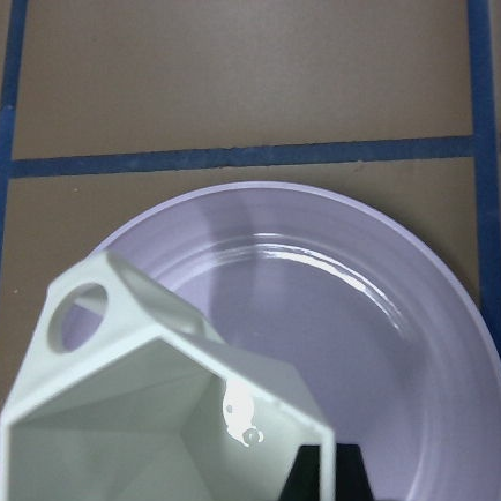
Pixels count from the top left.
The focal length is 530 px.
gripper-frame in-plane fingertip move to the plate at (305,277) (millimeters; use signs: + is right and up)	[-4, +50]
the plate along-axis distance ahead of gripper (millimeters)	80
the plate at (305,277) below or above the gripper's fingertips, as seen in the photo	above
